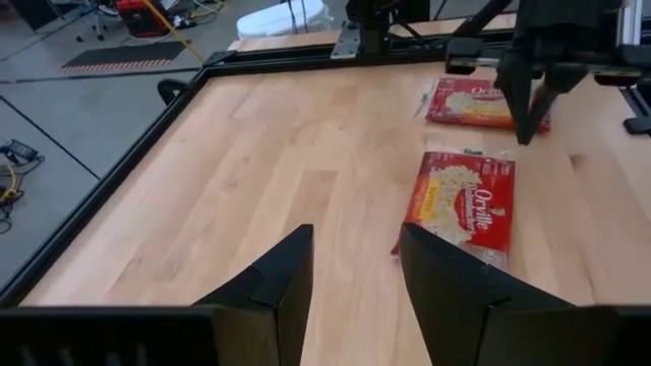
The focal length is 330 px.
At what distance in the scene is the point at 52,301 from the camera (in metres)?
0.392

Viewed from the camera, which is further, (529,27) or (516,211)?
(516,211)

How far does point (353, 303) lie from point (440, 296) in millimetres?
260

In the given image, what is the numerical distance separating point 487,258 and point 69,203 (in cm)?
236.8

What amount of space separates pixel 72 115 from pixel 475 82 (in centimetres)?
337.5

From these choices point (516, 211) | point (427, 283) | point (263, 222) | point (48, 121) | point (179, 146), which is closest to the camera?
point (427, 283)

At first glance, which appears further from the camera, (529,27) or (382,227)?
(382,227)

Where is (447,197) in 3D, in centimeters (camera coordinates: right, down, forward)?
(13.4, 1.3, 37.1)

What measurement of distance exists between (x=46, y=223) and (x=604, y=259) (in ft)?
8.064

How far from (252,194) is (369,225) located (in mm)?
171

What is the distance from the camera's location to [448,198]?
370 mm

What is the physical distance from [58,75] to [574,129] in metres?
4.642

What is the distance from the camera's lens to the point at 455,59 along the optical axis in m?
0.339

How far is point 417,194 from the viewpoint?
382 mm

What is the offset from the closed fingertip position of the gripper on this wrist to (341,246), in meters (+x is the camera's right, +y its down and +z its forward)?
(0.005, 0.049, 0.262)

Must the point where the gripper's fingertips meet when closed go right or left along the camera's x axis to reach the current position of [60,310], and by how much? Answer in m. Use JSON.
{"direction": "left", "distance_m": 0.039}

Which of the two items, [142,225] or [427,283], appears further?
[142,225]

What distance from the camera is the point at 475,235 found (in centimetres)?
33.2

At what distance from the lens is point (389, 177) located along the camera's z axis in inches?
16.94

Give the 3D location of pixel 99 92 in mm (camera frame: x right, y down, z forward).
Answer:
(-2144, -883, 3056)

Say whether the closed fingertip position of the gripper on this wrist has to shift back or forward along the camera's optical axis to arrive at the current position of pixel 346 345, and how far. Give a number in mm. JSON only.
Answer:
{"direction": "forward", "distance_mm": 187}

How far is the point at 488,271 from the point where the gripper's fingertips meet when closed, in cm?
4.5

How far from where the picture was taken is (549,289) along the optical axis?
297mm

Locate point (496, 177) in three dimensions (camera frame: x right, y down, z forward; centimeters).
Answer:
(19.3, -1.0, 37.6)

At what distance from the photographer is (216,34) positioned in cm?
354.6

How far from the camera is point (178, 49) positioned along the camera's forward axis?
135.33 inches

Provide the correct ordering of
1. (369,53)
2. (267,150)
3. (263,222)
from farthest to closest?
(369,53)
(267,150)
(263,222)
